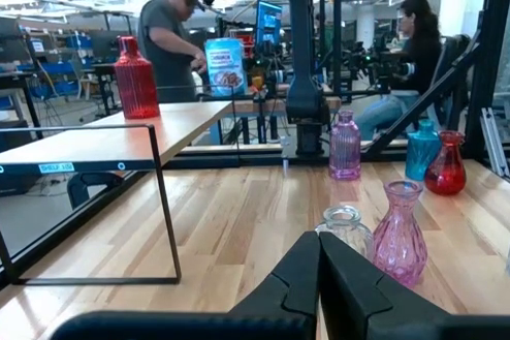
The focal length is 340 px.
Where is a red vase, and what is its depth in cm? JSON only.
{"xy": [446, 171], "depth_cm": 56.3}
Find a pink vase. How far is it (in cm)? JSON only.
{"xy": [400, 247], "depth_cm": 34.0}
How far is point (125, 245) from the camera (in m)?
0.47
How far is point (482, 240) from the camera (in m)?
0.44
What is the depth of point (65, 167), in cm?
33.5
